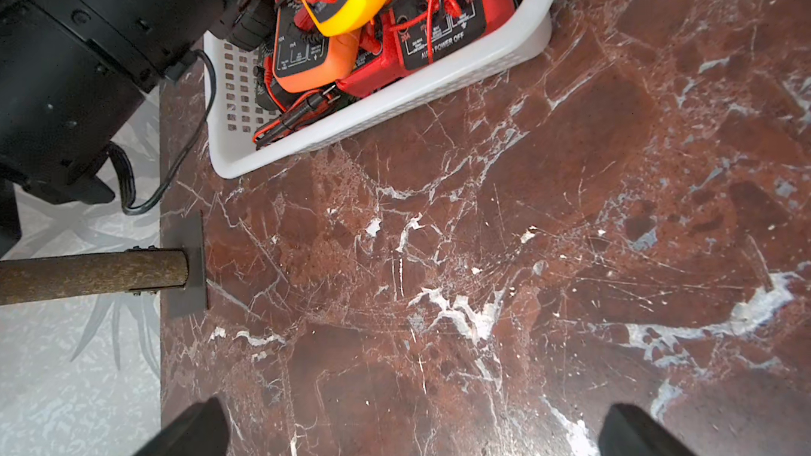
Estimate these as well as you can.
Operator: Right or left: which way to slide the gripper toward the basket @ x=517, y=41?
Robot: Right
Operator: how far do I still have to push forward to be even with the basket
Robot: Approximately 14.7 cm
